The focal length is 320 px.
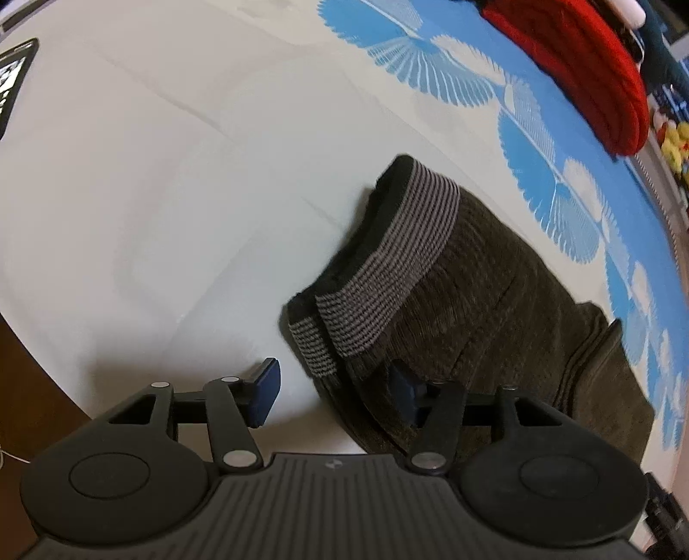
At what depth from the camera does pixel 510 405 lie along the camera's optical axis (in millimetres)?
77

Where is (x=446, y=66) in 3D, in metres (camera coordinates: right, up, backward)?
(0.149, 0.300, -0.339)

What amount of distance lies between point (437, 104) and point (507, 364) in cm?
28.1

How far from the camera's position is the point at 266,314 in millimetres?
188

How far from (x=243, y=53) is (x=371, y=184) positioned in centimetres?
17.8

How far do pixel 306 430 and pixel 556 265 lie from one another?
339 mm

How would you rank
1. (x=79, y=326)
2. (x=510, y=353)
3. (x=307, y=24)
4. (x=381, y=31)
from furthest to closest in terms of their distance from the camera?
(x=381, y=31) → (x=307, y=24) → (x=510, y=353) → (x=79, y=326)

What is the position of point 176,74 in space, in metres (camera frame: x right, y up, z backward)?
(-0.136, 0.181, -0.201)

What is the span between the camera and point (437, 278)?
0.178 m

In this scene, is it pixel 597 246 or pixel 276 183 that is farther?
pixel 597 246

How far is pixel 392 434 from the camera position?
0.173m

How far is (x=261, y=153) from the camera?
0.694ft

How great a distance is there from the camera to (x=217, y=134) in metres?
0.203

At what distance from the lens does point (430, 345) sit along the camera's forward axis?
18.7cm

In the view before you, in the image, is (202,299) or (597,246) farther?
(597,246)

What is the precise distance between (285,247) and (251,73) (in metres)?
0.168

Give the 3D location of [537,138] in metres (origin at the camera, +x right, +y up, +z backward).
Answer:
(0.317, 0.237, -0.389)

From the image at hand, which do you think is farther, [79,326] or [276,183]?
[276,183]

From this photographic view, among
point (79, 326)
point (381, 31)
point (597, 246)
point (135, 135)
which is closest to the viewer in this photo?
point (79, 326)

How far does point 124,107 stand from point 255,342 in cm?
21.1

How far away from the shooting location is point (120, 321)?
0.510 ft

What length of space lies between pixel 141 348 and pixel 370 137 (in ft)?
0.777

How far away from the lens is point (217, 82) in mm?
212
